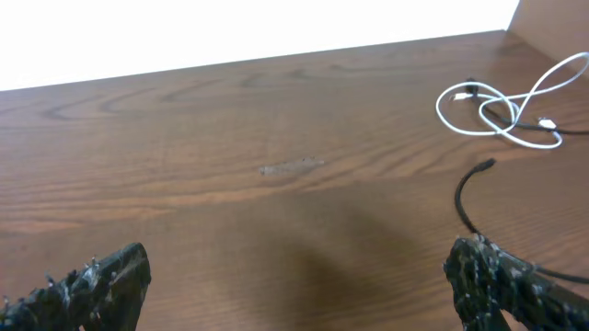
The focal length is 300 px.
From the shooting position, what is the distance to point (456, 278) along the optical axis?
0.298 feet

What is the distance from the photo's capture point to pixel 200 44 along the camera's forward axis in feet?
1.816

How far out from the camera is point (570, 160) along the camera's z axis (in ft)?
1.188

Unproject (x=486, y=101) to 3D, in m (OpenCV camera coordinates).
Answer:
(0.289, -0.093, 0.440)

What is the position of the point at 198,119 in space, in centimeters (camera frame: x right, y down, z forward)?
(-14.5, -7.0, 46.3)

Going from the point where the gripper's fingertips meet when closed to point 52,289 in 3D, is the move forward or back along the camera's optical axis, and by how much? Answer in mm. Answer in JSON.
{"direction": "back", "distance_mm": 30}

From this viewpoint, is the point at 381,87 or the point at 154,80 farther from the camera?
the point at 154,80

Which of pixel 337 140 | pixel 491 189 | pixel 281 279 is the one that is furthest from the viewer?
pixel 337 140

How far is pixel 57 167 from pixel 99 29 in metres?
0.261

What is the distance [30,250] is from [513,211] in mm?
518

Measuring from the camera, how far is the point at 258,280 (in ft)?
0.919

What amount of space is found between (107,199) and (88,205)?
21mm

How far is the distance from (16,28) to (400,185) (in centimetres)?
65.0

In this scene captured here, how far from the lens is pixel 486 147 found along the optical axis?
385 mm

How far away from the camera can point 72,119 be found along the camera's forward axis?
48.1 cm

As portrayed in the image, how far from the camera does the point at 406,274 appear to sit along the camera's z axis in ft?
0.907

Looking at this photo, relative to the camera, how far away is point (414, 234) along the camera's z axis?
304mm

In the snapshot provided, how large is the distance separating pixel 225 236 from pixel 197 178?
3.83 inches

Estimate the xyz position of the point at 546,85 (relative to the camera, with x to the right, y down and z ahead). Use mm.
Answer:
(408, -125, 474)

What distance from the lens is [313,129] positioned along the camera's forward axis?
16.93 inches

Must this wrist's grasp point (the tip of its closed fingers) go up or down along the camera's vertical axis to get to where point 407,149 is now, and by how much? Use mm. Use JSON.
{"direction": "up", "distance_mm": 54}

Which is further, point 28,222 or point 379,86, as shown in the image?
point 379,86

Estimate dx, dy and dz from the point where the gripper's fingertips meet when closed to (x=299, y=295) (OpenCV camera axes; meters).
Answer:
(0.007, 0.084, 0.174)

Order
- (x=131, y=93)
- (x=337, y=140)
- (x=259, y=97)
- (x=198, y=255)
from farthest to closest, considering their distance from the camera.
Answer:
(x=131, y=93)
(x=259, y=97)
(x=337, y=140)
(x=198, y=255)

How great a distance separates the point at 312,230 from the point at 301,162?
101 mm

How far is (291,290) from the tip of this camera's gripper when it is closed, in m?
0.195

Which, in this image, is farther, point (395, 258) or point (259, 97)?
point (259, 97)
